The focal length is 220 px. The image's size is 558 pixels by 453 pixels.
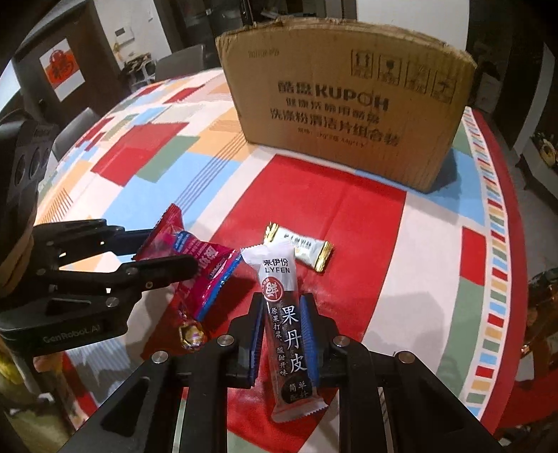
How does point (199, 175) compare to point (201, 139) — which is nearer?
point (199, 175)

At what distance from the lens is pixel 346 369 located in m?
0.062

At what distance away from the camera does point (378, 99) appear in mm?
145

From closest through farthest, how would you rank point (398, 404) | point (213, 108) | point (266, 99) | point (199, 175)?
point (398, 404)
point (266, 99)
point (199, 175)
point (213, 108)

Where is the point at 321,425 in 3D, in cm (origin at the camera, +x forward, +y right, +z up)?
(10.5, 3.0, -14.0)

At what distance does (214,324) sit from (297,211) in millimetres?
127

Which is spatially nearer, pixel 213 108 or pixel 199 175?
pixel 199 175

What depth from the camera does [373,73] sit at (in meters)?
0.127

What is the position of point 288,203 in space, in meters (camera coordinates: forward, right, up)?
(0.216, 0.009, 0.023)

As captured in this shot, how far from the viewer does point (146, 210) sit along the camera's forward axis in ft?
0.812

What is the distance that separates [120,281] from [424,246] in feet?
0.755

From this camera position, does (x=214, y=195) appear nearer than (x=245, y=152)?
Yes

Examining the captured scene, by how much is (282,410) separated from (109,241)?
161 mm

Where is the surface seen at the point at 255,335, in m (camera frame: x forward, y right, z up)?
(0.082, -0.010, -0.045)

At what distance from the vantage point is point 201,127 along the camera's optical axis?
33.9 cm

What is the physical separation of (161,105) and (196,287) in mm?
588

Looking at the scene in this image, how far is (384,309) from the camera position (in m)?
0.146

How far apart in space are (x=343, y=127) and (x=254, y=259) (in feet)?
0.496

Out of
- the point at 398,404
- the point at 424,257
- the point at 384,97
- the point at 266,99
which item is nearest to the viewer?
the point at 398,404

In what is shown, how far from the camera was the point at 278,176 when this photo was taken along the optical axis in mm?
238

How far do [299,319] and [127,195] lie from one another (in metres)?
0.311

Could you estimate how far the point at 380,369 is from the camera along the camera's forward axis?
0.061m

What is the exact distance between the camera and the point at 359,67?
0.129 m
